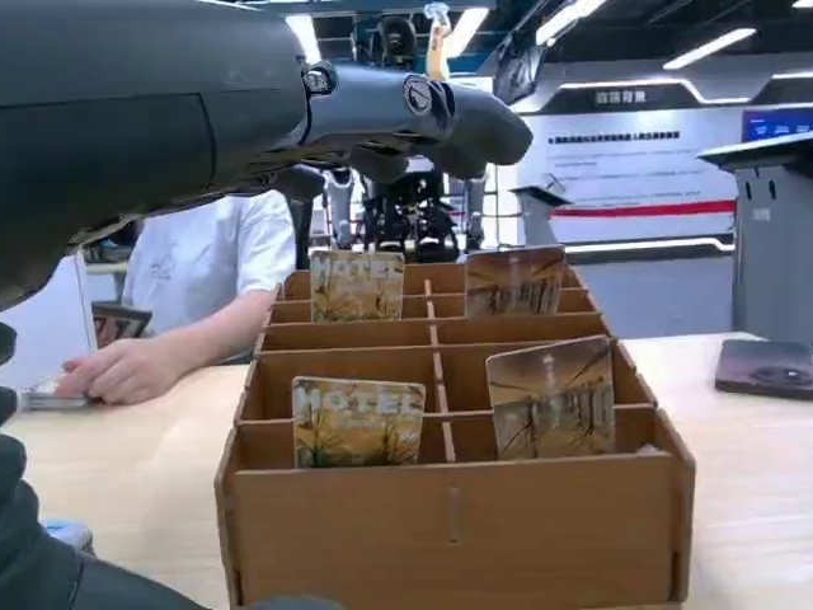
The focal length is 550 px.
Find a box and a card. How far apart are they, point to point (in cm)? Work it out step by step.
Box: at (466, 530), depth ≈ 24.2 cm
Card: at (357, 416), depth ≈ 23.5 cm
Offset across the image ≈ 7.1 cm
Depth offset = 24.2 − 23.5 = 0.7 cm
Distance = √(offset across the image² + depth offset²) = √(7.1² + 0.7²) = 7.1 cm
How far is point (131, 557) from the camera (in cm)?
30.0
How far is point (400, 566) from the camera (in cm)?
24.5
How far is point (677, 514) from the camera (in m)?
0.24
